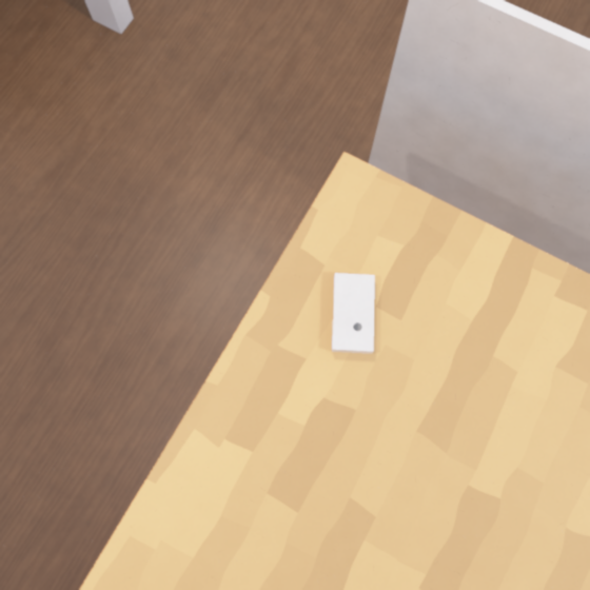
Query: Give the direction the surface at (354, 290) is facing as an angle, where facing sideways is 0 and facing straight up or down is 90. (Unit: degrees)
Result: 90
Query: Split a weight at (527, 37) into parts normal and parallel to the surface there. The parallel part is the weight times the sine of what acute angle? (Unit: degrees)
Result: 90
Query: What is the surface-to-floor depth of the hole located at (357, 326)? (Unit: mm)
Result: 15
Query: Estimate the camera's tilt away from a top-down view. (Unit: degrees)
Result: 17
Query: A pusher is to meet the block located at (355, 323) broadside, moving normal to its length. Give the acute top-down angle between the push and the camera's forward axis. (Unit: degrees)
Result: 87
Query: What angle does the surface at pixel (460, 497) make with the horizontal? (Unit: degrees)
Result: 0
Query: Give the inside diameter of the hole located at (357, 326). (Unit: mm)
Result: 16
